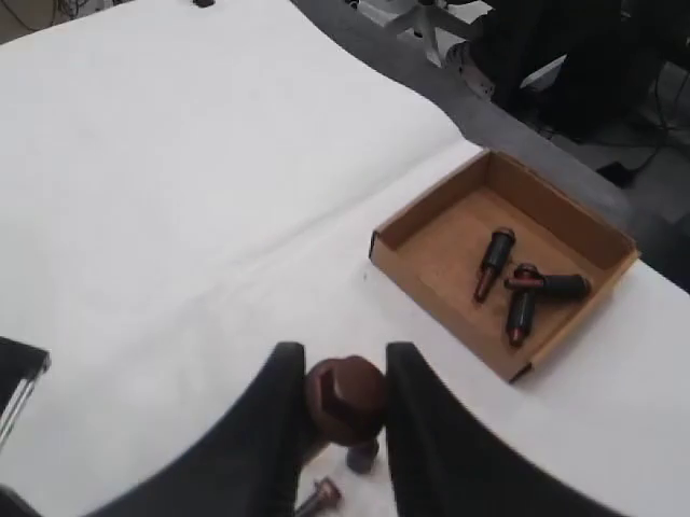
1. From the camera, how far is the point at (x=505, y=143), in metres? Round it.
About 0.54 metres.
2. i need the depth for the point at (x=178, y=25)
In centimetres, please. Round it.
About 62 centimetres.
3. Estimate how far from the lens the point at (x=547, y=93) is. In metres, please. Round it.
About 1.59 metres.
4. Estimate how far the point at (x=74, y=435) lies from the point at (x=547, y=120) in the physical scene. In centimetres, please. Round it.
About 161 centimetres.
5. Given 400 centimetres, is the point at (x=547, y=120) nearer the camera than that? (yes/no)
Yes.
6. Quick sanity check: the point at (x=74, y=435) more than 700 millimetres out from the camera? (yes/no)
No.
